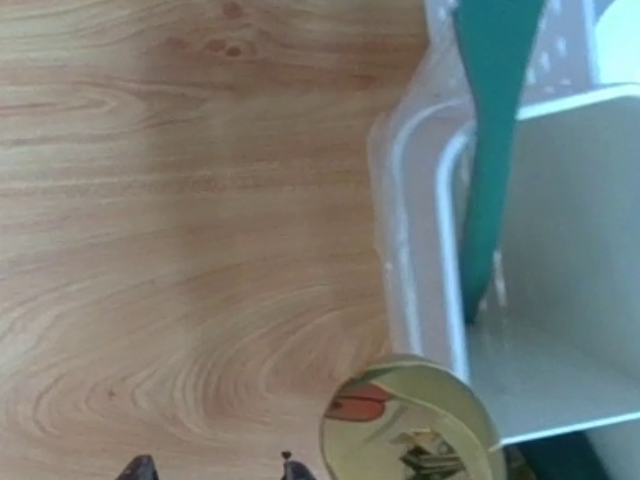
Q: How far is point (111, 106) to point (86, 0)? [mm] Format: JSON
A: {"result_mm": 30}
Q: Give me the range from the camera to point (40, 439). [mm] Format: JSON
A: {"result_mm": 319}
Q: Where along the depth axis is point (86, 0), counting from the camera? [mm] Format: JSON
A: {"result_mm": 306}
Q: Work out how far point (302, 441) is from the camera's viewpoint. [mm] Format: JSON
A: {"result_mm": 338}
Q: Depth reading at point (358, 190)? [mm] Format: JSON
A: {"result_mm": 332}
